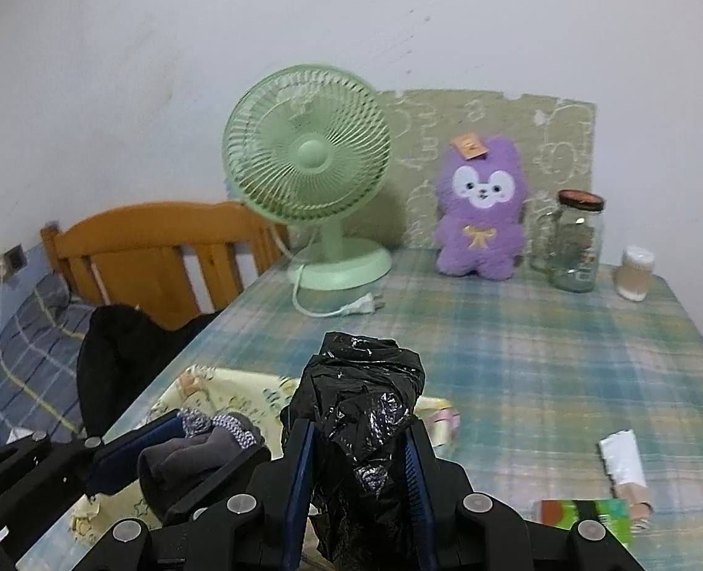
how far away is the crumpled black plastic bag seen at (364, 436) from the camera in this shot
4.0 inches
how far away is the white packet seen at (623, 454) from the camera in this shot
9.1 inches
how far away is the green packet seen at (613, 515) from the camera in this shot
7.1 inches
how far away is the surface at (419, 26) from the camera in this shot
19.7 inches
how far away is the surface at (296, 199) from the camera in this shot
18.8 inches
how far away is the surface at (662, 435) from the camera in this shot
9.9 inches
